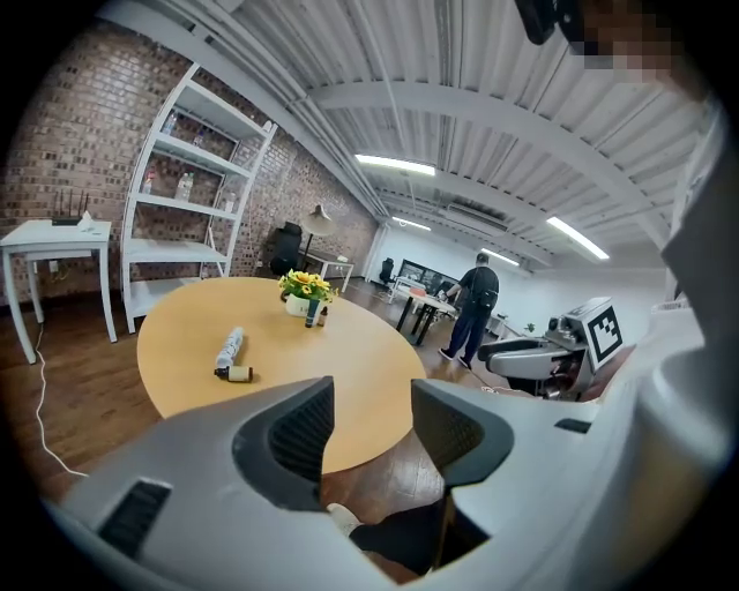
Q: I want to know how far point (505, 311) is from the camera. Give it in m. No need to be exact.
A: 5.0 meters
Q: Please estimate how far point (472, 335) lies from point (304, 311). Give it in m. No need to be exact.
A: 2.6 meters
Q: How far into the scene is point (304, 311), counting from the camera in m? No need to be exact.
A: 0.7 meters
Q: What's the depth to point (246, 232) in m? No need to be exact.
A: 2.1 meters
Q: Please tell me the depth of point (472, 335) as seen from the camera. Give it in m. No need to be exact.
A: 2.5 meters
Q: Point (497, 383) — depth in m? No need to be exact.
A: 2.2 meters
Q: need distance point (498, 191) to point (246, 232)
Give it in m. No need to be exact.
A: 4.1 meters
